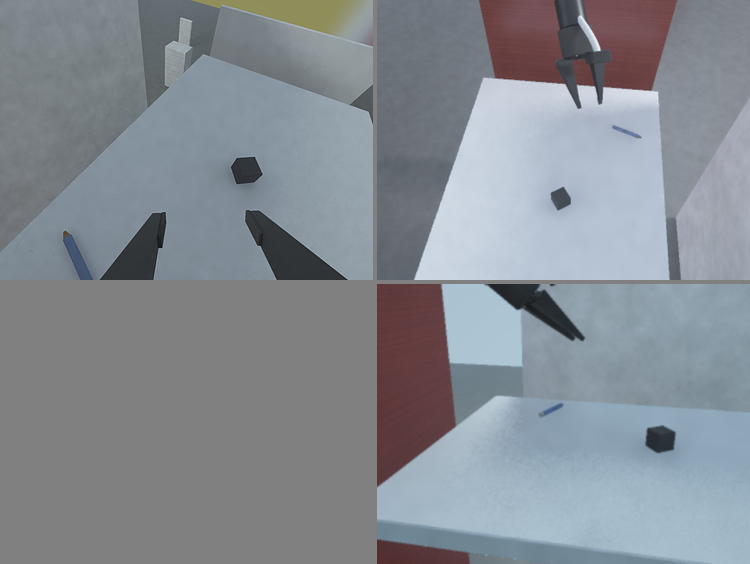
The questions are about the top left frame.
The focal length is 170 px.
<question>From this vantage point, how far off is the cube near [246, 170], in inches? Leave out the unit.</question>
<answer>10.8</answer>
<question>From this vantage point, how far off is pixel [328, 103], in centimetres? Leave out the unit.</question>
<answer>48.3</answer>
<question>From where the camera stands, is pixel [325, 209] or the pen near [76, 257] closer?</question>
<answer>pen near [76, 257]</answer>
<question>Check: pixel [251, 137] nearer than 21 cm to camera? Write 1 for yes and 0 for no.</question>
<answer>0</answer>
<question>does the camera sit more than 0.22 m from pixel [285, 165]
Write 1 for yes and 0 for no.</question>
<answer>1</answer>
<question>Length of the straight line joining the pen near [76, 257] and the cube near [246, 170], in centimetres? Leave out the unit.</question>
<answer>25.8</answer>
